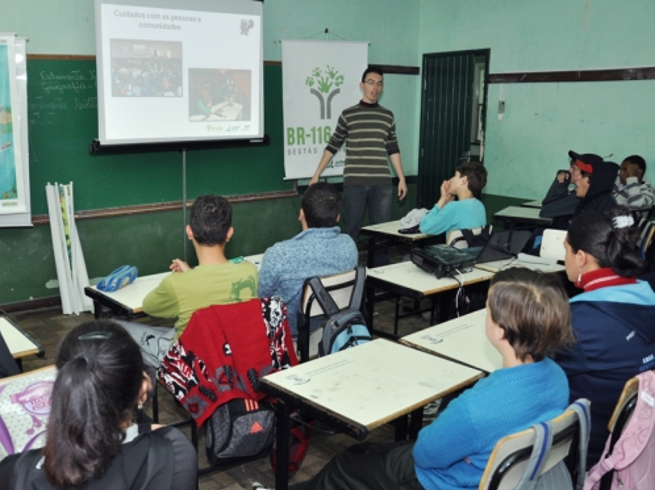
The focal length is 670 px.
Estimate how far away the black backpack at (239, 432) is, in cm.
248.0
